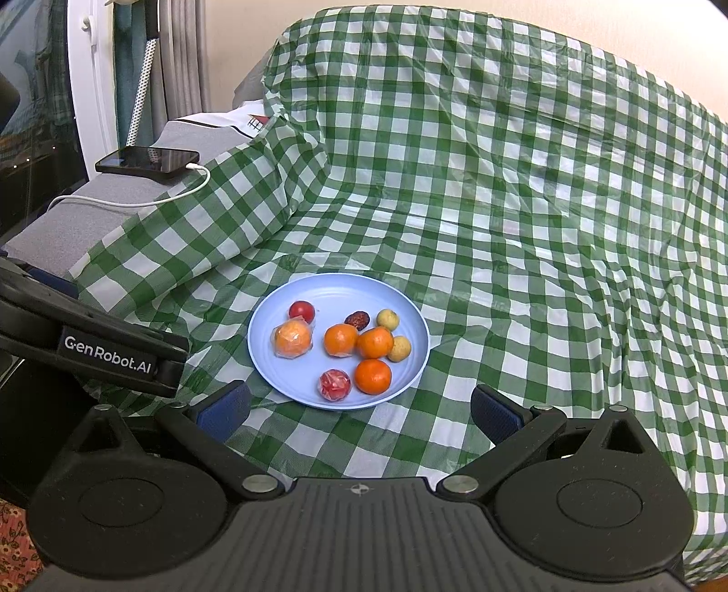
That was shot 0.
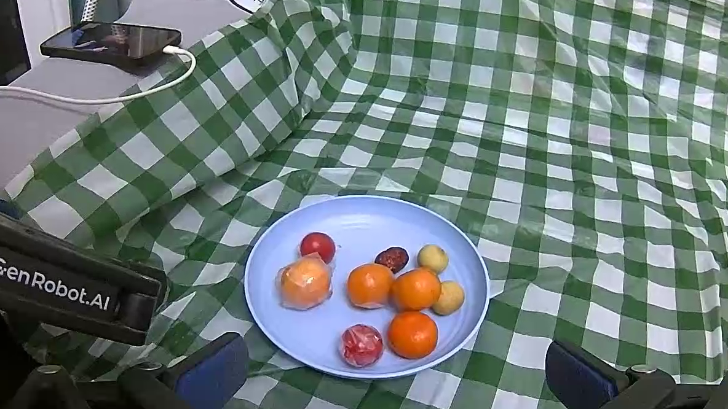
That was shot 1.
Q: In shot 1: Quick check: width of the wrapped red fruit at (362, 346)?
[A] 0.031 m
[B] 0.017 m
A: [A] 0.031 m
